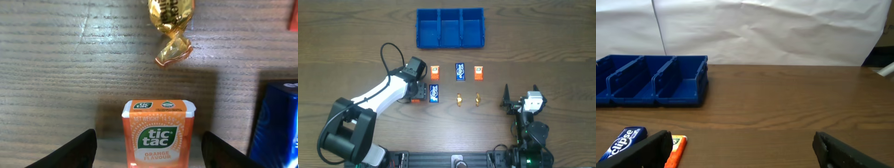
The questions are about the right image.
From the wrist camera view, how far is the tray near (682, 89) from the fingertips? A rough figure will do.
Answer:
39cm
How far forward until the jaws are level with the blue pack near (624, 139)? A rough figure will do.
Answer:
11cm
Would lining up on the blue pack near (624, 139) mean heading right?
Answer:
No
